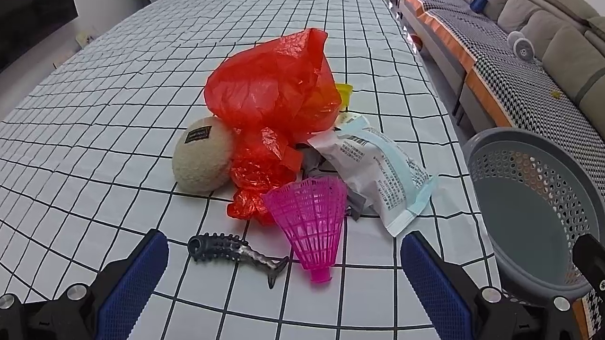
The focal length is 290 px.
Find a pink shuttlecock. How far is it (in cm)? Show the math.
Location: (307, 209)
Edges: (289, 241), (346, 207)
Apparent size = √((346 - 289)² + (241 - 207)²) = 66 px
Actual size ≈ 4.5 cm
Distance = focal length · actual size / apparent size = 290 · 4.5 / 66 = 19.8 cm
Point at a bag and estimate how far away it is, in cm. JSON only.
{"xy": [275, 93], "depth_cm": 20.8}
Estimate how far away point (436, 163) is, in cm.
25.6
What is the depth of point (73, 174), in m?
0.273
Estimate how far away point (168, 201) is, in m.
0.244
